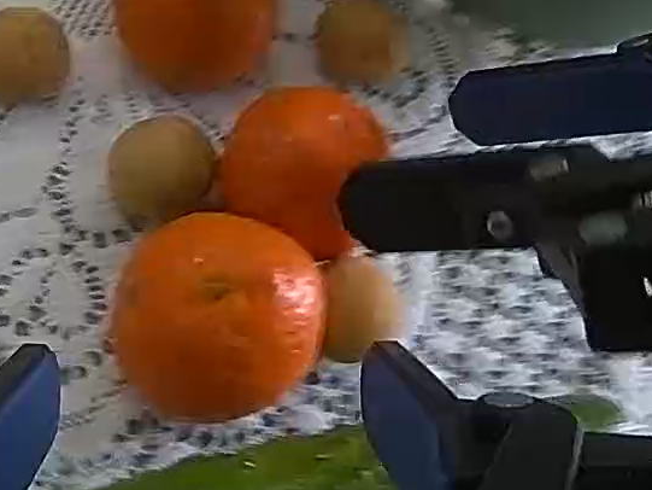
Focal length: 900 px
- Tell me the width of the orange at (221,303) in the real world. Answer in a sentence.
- To grasp the orange at (221,303), the gripper must open about 4.4 centimetres.
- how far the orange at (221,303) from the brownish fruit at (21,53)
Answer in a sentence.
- distance from the orange at (221,303) to the brownish fruit at (21,53) is roughly 9.0 centimetres
